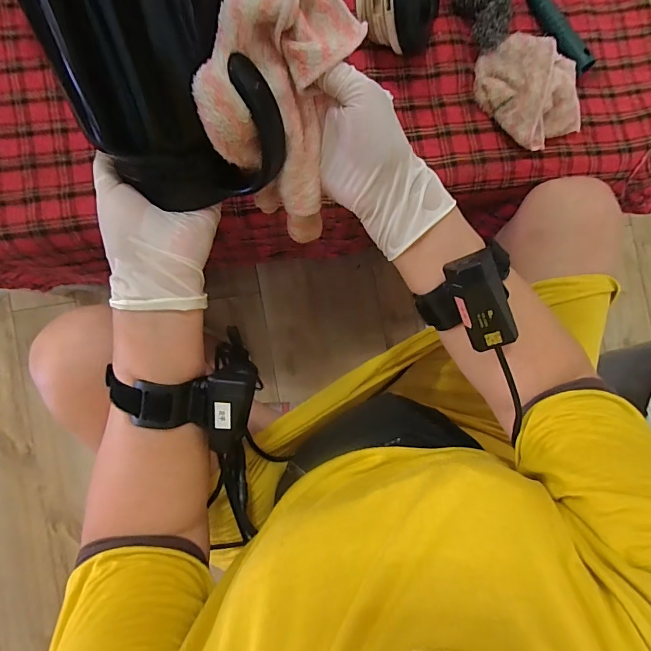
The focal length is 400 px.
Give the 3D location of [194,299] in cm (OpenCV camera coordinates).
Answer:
(-9.8, -1.9, 31.2)

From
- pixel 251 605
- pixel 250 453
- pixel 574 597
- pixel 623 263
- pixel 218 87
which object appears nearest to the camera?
pixel 574 597

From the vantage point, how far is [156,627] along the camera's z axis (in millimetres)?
252

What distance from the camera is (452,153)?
452 mm

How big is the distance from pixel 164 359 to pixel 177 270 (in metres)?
0.067

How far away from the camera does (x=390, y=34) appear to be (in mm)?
410

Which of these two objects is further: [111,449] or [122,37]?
[111,449]

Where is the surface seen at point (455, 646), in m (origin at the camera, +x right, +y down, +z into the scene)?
(0.063, 0.154, 0.186)

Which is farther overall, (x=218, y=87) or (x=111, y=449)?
(x=111, y=449)

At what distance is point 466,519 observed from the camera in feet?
0.798

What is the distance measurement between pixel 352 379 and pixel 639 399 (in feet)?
1.701

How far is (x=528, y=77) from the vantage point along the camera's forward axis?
424mm

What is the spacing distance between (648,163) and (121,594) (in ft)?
2.133

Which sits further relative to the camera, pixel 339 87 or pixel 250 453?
pixel 250 453

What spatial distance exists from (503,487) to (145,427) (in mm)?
259

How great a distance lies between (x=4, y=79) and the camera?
434 mm

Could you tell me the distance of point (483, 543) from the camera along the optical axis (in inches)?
8.92

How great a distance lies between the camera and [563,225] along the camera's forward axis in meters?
0.410

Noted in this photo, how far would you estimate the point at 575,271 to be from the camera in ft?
1.350

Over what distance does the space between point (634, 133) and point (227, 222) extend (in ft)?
1.544

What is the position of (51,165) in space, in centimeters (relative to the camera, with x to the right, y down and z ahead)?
(-27.6, -16.1, 42.9)

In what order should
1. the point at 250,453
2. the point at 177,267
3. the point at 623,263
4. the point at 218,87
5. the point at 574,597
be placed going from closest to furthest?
the point at 574,597 → the point at 218,87 → the point at 177,267 → the point at 250,453 → the point at 623,263

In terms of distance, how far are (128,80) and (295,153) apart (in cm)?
11.3
